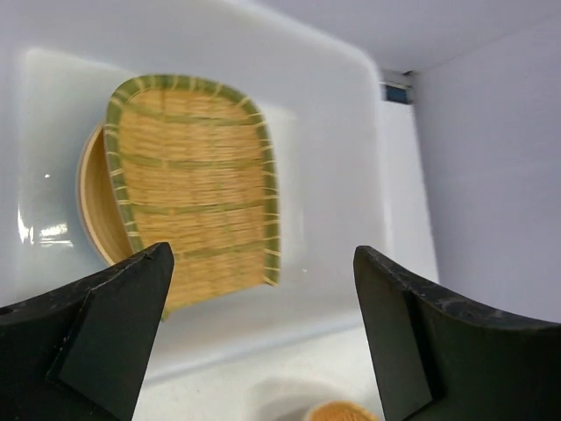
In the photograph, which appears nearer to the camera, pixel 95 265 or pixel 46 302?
pixel 46 302

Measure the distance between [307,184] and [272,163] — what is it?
0.355ft

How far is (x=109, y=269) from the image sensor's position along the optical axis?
4.34 inches

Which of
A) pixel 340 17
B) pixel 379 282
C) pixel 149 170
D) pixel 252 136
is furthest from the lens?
pixel 340 17

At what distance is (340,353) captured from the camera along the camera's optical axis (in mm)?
509

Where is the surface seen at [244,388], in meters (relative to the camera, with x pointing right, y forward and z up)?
(-0.034, 0.405, -0.206)

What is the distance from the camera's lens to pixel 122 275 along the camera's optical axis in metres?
0.10

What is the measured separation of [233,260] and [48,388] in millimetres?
263

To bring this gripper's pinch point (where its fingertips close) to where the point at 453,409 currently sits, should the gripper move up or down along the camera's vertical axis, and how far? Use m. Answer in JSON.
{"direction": "down", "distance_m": 0.024}

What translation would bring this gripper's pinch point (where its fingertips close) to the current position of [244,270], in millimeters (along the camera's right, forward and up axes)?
(-24, 188, -39)

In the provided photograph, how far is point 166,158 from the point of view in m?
0.31

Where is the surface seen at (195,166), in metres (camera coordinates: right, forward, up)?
(-0.075, 0.326, 0.045)

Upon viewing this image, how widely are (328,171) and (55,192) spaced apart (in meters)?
0.30

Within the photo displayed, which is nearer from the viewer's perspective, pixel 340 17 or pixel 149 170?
pixel 149 170

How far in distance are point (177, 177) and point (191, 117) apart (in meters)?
0.06

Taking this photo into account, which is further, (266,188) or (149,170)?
(266,188)

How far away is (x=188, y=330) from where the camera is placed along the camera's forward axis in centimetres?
29.9

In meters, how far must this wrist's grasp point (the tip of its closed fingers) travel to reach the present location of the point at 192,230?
0.18

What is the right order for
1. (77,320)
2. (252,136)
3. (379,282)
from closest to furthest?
(77,320)
(379,282)
(252,136)

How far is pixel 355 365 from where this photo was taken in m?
0.53

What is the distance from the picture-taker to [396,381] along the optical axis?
97 mm

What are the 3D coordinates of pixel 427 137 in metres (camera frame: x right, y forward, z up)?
(0.335, 0.747, 0.167)

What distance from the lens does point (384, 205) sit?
396 mm

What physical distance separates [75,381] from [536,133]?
75.0 cm

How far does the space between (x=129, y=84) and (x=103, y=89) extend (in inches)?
3.06

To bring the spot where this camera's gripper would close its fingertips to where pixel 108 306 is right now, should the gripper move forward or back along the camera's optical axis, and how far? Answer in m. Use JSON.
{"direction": "back", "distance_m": 0.055}

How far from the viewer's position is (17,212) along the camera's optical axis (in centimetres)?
28.4
